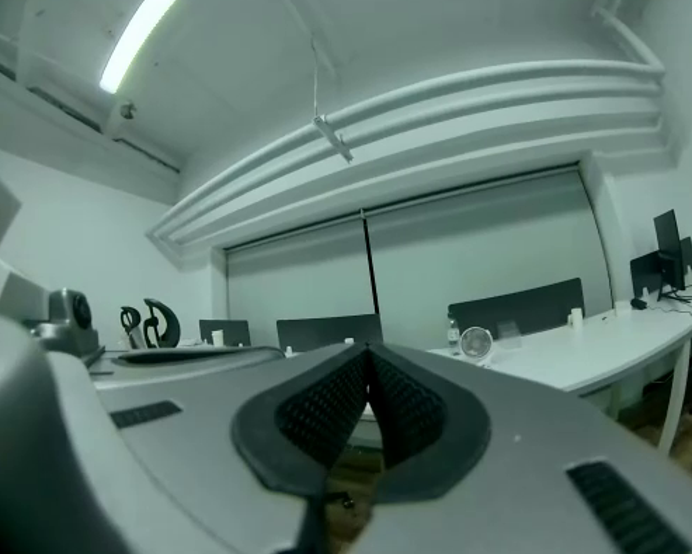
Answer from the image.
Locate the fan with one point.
476,344

